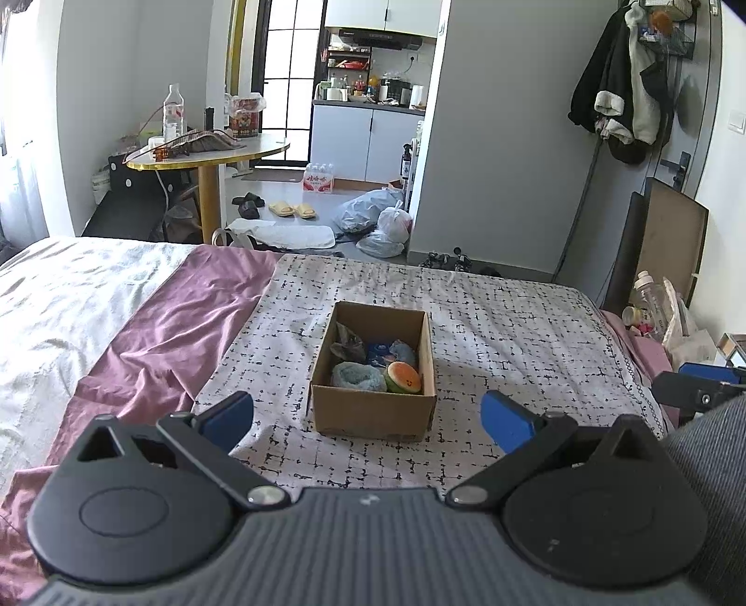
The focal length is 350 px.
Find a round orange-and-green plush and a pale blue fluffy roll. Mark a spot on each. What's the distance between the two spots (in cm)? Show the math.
Round orange-and-green plush: pixel (403, 377), depth: about 47.9 cm
Pale blue fluffy roll: pixel (358, 375), depth: about 47.4 cm
Difference in the image plane: about 6.3 cm
Depth difference = 47.9 - 47.4 = 0.5 cm
Distance = sqrt(difference in the image plane^2 + depth difference^2) = sqrt(6.3^2 + 0.5^2) = 6.3 cm
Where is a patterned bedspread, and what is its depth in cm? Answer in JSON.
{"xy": [513, 317], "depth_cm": 76.6}
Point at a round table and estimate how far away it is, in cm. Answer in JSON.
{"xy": [210, 154], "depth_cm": 82.9}
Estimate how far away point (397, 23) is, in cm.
206.4
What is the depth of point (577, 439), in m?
0.077
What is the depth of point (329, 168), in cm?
266.1
